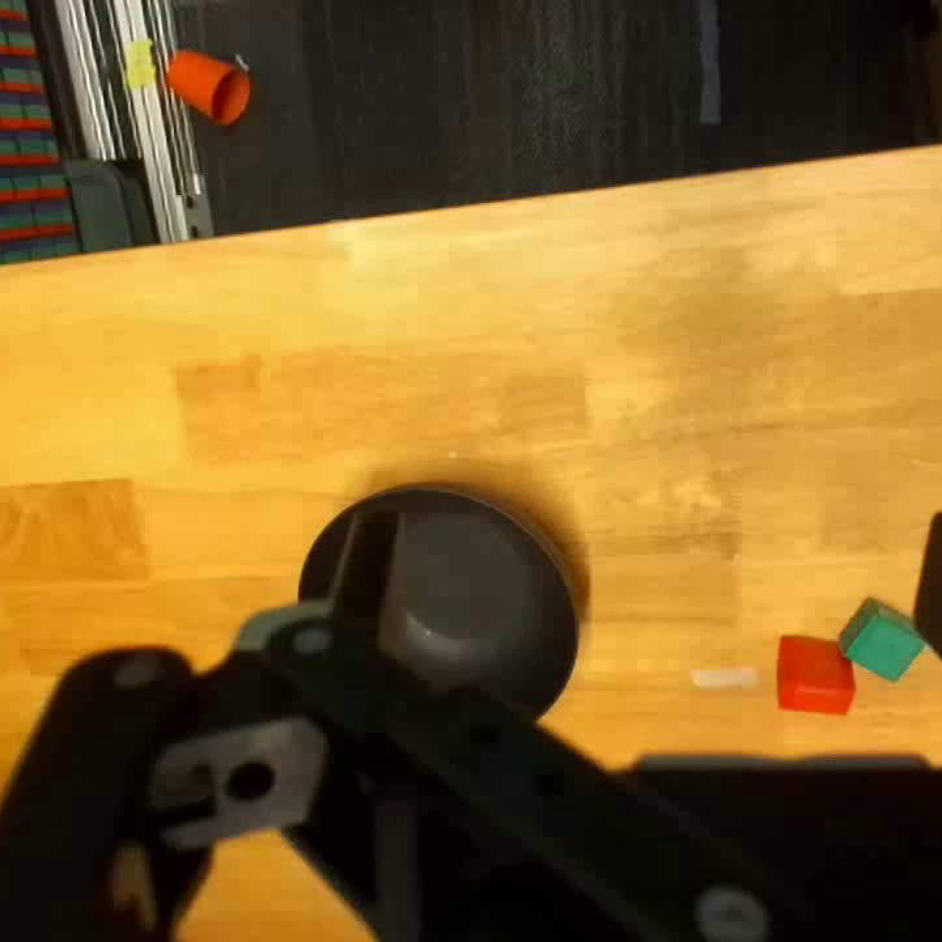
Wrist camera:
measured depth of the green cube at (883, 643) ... 56.3 centimetres.
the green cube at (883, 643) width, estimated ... 4.1 centimetres.
